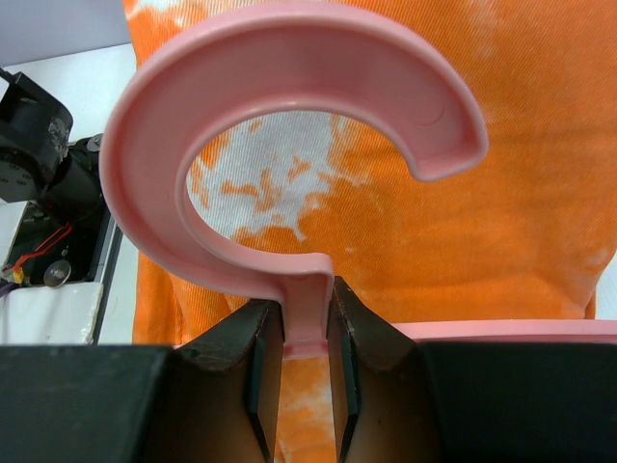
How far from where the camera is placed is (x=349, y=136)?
0.140 m

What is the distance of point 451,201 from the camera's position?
15.7 centimetres

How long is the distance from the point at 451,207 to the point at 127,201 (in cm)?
12.7

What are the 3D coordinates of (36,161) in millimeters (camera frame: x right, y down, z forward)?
(-228, -58, 318)

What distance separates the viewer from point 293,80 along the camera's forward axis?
6.5cm

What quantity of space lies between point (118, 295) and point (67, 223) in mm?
112

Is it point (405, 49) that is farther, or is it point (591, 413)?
point (405, 49)

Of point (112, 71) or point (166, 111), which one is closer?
point (166, 111)

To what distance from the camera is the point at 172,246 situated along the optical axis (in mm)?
90

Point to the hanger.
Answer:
(289,53)

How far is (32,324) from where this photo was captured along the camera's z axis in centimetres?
37.0

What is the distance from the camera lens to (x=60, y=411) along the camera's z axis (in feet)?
0.099

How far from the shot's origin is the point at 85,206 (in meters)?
0.407

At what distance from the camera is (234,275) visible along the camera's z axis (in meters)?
0.103

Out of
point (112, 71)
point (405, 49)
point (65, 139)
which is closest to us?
point (405, 49)

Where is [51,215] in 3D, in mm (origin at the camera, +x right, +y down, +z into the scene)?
(-273, -15, 404)

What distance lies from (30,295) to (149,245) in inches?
15.50

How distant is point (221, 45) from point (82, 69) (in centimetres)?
63.2
